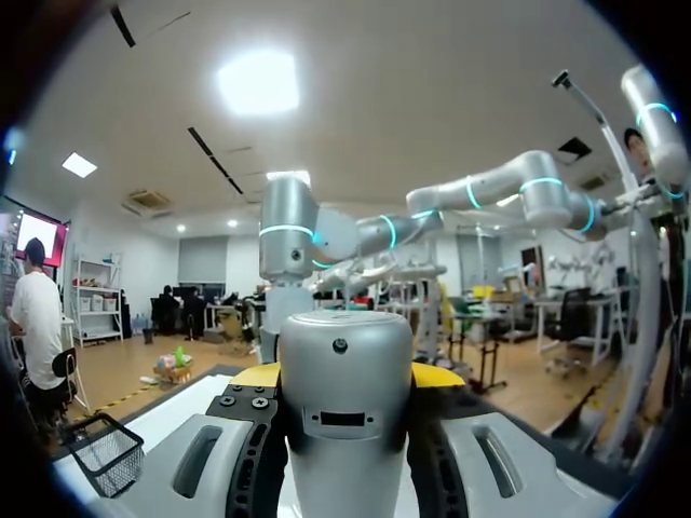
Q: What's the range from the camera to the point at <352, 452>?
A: I'd estimate 6.1cm.
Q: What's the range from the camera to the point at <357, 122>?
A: I'd estimate 197.3cm.
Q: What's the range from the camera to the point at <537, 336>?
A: I'd estimate 303.0cm.
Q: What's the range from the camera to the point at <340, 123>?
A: I'd estimate 198.5cm.
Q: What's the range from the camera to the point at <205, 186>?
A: I'd estimate 284.0cm.
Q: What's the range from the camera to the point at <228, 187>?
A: I'd estimate 300.4cm.
